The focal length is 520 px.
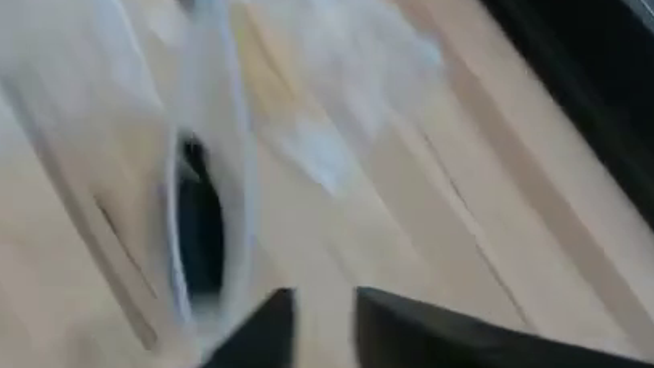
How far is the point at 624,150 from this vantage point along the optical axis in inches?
16.51

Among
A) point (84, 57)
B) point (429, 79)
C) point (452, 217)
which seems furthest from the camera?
point (429, 79)

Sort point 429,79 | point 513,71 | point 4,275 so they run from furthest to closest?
point 513,71 → point 429,79 → point 4,275

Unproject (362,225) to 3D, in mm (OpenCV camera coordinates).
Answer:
(22, 27, 338)

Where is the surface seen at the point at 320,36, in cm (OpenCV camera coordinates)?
(-0.6, -10.5, 38.2)

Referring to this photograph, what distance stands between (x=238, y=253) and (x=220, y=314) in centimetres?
3.8

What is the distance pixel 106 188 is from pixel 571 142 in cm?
34.4

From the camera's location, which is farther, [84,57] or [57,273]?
[84,57]

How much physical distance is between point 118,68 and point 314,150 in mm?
135

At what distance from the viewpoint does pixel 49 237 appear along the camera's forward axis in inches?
10.67

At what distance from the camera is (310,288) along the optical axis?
0.310 m

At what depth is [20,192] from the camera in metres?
0.275

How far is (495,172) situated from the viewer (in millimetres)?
389

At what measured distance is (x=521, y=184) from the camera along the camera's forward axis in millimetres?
393

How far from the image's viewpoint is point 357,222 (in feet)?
1.106

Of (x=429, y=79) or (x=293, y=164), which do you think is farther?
(x=429, y=79)

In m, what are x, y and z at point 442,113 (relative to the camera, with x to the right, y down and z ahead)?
(0.082, -0.051, 0.393)

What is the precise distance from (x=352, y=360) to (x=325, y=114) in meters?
0.161

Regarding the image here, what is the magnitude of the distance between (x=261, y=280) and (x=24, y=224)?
13.6 cm

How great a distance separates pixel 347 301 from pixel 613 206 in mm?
230

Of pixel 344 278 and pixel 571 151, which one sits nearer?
pixel 344 278

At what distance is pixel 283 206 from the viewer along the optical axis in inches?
12.76

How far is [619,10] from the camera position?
0.750 metres
